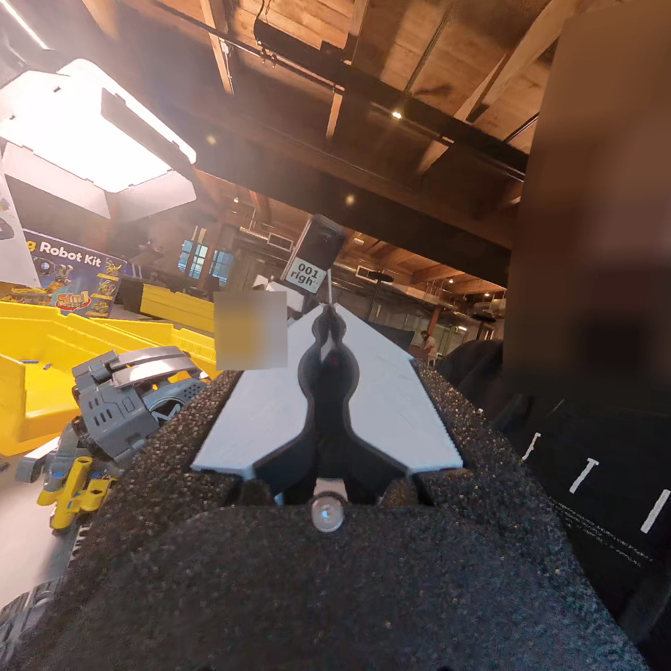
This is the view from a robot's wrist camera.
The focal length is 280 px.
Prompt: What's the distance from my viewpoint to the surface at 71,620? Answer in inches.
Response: 1.7 in

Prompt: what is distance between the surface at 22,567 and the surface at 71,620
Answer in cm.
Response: 26.3 cm

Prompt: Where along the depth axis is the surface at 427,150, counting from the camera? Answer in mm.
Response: 3487 mm

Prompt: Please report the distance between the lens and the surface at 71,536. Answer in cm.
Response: 22.6 cm

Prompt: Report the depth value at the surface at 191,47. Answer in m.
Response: 3.044 m

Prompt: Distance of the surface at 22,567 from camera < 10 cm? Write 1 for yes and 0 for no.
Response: 0

